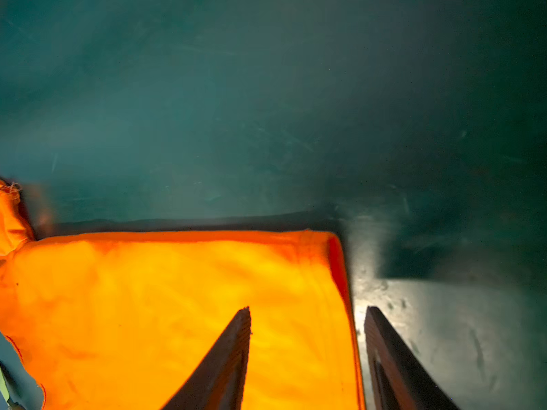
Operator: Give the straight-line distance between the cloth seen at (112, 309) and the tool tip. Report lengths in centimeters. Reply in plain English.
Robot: The cloth lies roughly 21.3 cm from the fingertips.
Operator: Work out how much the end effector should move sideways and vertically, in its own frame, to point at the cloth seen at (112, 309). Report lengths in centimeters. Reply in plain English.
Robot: Move 17.2 cm to the left and 9.6 cm down.
